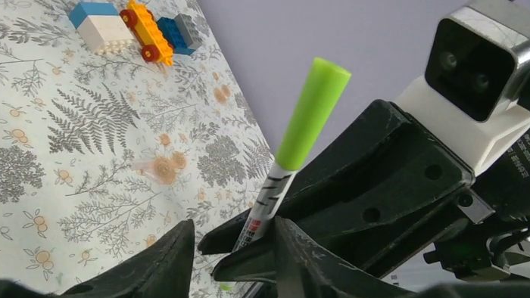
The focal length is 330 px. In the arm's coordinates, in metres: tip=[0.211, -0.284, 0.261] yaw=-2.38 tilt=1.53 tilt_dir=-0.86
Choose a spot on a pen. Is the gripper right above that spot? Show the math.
Pen: at (262, 208)
Going straight down, the gripper lands at: (235, 225)
Offset right in the image ~ -0.004 m
Offset up in the image ~ 0.001 m
Image right, in the arm's axes = (cos(yaw), sin(yaw)) = (cos(-2.38), sin(-2.38)) = (-0.724, -0.690)
Image up, in the arm's axes = (-sin(yaw), cos(yaw)) = (0.690, -0.724)
Move = offset right * image right + offset up * image up = -0.004 * (-0.724, -0.690) + 0.001 * (0.690, -0.724) = (0.004, 0.002) m
Goal = tip + move = (0.211, -0.284) + (0.004, 0.002) = (0.215, -0.282) m
Distance to move = sqrt(0.004**2 + 0.002**2) = 0.004 m
Lined up (within 0.02 m)? 0.004 < 0.02, so yes
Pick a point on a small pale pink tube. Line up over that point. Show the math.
Small pale pink tube: at (147, 166)
Going straight down, the gripper lands at: (235, 225)
Offset right in the image ~ 0.091 m, after correcting for the viewing angle (in raw pixels, the point is left of the landing spot)
Offset up in the image ~ 0.223 m
Image right, in the arm's axes = (cos(yaw), sin(yaw)) = (cos(-2.38), sin(-2.38)) = (-0.724, -0.690)
Image up, in the arm's axes = (-sin(yaw), cos(yaw)) = (0.690, -0.724)
Move = offset right * image right + offset up * image up = 0.091 * (-0.724, -0.690) + 0.223 * (0.690, -0.724) = (0.088, -0.224) m
Goal = tip + move = (0.211, -0.284) + (0.088, -0.224) = (0.299, -0.508) m
Distance to move = sqrt(0.088**2 + (-0.224)**2) = 0.241 m
Lined up before moving (within 0.02 m)? 0.241 >= 0.02, so no
